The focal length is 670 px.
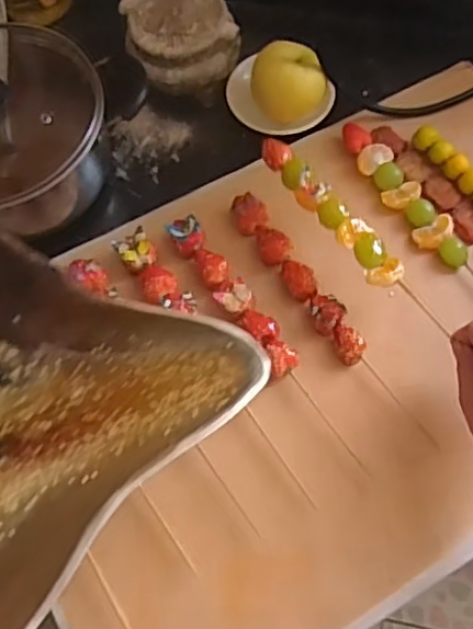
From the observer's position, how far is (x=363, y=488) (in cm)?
51.8

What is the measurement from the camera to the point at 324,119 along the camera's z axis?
25.44 inches

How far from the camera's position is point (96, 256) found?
1.960 feet

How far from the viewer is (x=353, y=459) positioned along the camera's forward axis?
526 mm

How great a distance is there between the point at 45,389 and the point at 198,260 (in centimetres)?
19.7

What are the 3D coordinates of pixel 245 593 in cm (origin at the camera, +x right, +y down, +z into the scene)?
(0.7, 20.4, 50.1)

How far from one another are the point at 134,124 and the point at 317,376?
31.5 cm

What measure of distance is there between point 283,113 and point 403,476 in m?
0.350

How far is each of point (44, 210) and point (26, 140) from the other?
0.288 feet

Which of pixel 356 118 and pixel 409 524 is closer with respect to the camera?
pixel 409 524

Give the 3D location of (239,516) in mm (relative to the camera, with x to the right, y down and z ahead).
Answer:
(3, 154, 518)

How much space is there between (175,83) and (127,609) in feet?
1.474

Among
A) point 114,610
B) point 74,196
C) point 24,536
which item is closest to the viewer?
point 24,536

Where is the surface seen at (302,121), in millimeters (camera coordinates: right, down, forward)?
(64, -189, 639)

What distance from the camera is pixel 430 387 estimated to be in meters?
0.558

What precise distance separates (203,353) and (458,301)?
265 millimetres

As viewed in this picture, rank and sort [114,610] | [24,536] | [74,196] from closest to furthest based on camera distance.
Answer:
[24,536], [114,610], [74,196]

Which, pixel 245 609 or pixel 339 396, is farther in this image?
pixel 339 396

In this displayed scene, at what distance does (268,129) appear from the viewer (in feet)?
2.119

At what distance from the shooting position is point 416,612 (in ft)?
3.850

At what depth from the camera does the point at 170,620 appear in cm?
49.6

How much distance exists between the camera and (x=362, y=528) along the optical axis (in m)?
0.508

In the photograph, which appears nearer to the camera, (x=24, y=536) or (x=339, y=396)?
(x=24, y=536)
